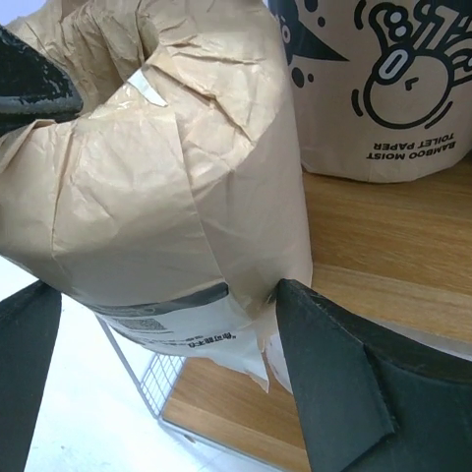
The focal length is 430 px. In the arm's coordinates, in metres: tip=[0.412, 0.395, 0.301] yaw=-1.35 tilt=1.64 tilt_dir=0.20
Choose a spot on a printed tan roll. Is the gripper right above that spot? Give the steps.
Printed tan roll: pixel (395, 61)
Going straight down, the gripper lands at: (168, 287)
Offset right in the image ≈ 0.098 m
Offset up in the image ≈ 0.076 m
Image right, in the arm's axes = (cos(yaw), sin(yaw)) = (cos(-1.35), sin(-1.35)) = (0.219, -0.976)
Image up, in the arm's axes = (-sin(yaw), cos(yaw)) = (0.976, 0.219)
Move = offset right * image right + offset up * image up = 0.098 * (0.219, -0.976) + 0.076 * (0.976, 0.219) = (0.096, -0.079) m
Goal = tip + move = (0.412, 0.395) + (0.096, -0.079) = (0.508, 0.316) m
Length of the move = sqrt(0.096^2 + (-0.079)^2) = 0.124 m
Lined up (within 0.02 m)? 0.124 >= 0.02, so no
